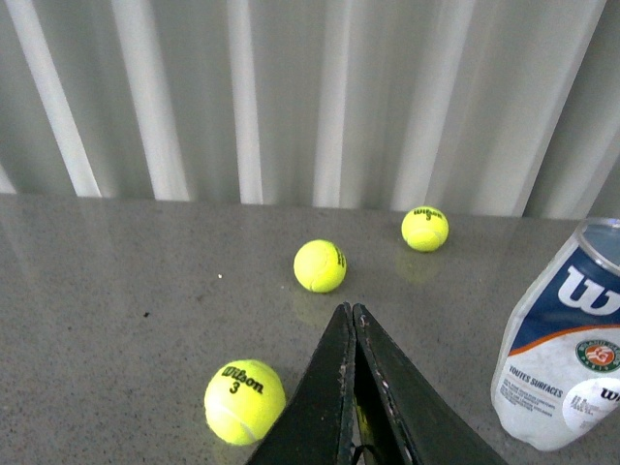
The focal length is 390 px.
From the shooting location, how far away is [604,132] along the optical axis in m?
0.609

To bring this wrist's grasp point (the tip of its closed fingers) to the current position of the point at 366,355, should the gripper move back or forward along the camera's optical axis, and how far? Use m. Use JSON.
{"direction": "back", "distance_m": 0.024}

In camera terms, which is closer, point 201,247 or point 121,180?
point 201,247

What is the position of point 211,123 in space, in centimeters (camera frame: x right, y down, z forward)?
(-16.2, -19.0, 63.7)

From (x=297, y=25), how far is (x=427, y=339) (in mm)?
455

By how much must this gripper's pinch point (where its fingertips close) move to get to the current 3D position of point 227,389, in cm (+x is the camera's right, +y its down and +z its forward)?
(-7.4, 9.9, 20.3)

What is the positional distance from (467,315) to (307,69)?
1.359ft

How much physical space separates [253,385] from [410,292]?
0.275 m

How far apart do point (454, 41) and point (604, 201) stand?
43.4 cm

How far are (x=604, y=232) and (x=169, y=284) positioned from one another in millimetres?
455

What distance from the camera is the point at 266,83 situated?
22.69 inches

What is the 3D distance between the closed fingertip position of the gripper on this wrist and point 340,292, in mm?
407

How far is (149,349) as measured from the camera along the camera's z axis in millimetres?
411

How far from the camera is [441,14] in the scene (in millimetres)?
529

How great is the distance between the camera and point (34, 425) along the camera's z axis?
1.100 ft

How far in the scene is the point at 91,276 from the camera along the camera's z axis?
50.4 centimetres

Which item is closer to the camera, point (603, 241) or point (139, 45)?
point (603, 241)

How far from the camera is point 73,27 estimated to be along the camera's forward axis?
0.545 meters

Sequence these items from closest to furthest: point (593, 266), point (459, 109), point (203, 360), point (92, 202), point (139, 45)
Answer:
point (593, 266)
point (203, 360)
point (139, 45)
point (459, 109)
point (92, 202)

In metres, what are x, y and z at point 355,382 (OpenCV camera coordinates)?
(0.010, 0.030, 0.081)

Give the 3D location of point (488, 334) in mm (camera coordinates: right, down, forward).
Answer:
(213, 115, 457)

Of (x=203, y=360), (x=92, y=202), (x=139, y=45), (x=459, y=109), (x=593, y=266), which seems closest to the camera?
(x=593, y=266)

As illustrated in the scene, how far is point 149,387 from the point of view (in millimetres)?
372

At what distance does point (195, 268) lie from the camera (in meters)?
0.529

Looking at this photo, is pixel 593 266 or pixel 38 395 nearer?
pixel 593 266

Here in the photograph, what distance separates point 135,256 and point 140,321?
5.29 inches

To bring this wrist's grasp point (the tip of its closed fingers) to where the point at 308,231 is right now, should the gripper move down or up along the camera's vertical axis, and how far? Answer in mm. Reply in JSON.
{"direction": "up", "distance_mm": 33}
